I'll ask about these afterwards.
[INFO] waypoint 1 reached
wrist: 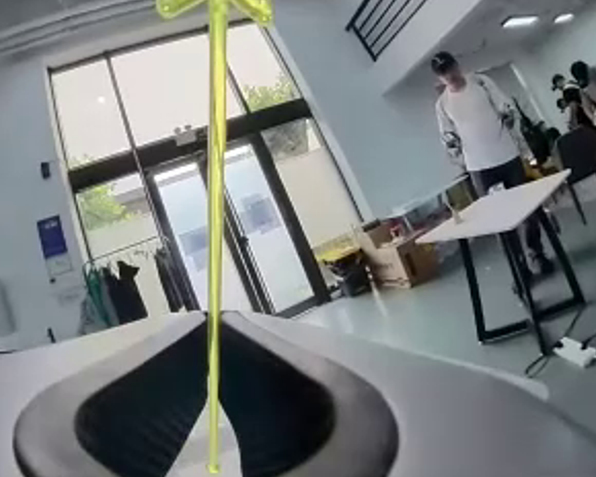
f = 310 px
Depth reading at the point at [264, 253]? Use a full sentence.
The camera's distance to the point at [264, 253] comes out to 3.87 m.
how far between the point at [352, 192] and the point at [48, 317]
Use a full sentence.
The point at [352, 192] and the point at [48, 317] are 3.97 m apart.
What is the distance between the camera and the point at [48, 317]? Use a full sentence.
Relative to the camera, the point at [48, 317] sits at a depth of 2.67 m.
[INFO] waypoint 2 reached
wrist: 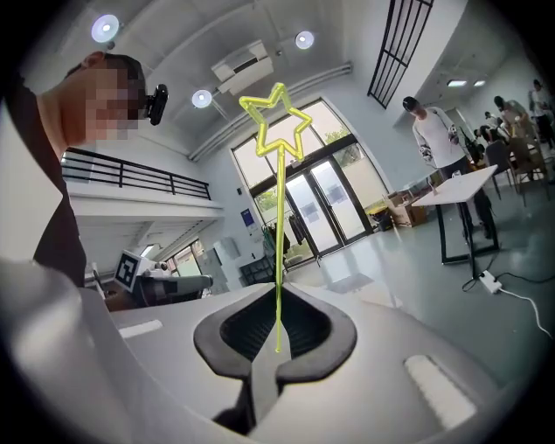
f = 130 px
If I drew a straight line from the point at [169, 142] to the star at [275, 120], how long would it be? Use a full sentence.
The 3D distance between the point at [169, 142] and the star at [275, 120] comes to 3.31 m.
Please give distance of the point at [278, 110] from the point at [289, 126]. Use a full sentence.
In the real scene, the point at [278, 110] and the point at [289, 126] are separated by 0.59 m, point to point.
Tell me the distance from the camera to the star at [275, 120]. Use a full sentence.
Measured from the camera, the star at [275, 120] is 3.56 m away.
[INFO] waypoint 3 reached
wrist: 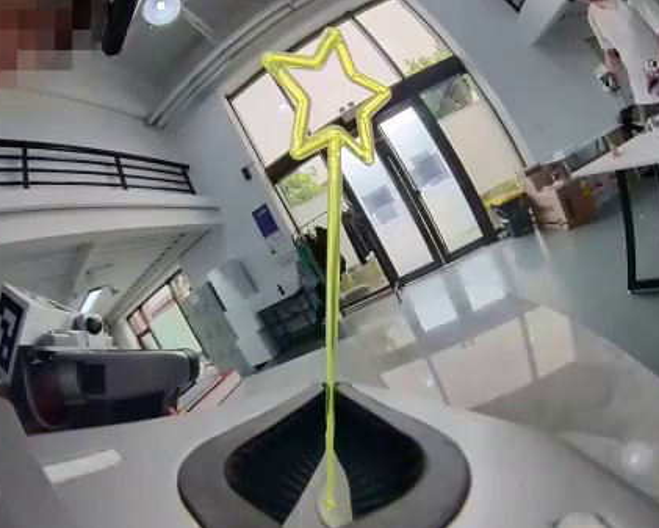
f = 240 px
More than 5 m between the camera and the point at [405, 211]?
Nope
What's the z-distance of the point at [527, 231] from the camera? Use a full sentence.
The point at [527, 231] appears at a camera distance of 2.57 m.
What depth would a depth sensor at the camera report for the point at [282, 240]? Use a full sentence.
Measured from the camera, the point at [282, 240] is 3.43 m away.
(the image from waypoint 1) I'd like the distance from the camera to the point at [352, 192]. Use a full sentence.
The camera's distance to the point at [352, 192] comes out to 4.25 m.
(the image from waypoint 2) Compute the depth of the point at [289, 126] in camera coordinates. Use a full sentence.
The range from the camera to the point at [289, 126] is 3.52 m.
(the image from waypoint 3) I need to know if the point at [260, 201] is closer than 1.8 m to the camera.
Nope
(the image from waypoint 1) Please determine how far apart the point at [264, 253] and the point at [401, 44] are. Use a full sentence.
The 3D distance between the point at [264, 253] and the point at [401, 44] comes to 3.26 m.
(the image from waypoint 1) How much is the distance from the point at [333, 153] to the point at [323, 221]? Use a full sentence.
Between the point at [333, 153] and the point at [323, 221], the distance is 0.93 m.
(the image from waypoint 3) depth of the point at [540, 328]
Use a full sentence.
Seen from the camera, the point at [540, 328] lies at a depth of 0.27 m.
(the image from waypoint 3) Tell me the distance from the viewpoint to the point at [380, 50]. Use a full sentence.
The camera is separated from the point at [380, 50] by 2.83 m.
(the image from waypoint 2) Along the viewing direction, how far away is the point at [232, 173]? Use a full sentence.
The point at [232, 173] appears at a camera distance of 3.72 m.
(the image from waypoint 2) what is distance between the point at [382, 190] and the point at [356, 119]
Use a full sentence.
The vector from the point at [382, 190] to the point at [356, 119] has a length of 2.05 m.
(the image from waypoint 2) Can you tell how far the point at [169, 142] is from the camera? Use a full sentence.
Relative to the camera, the point at [169, 142] sits at a depth of 2.85 m.
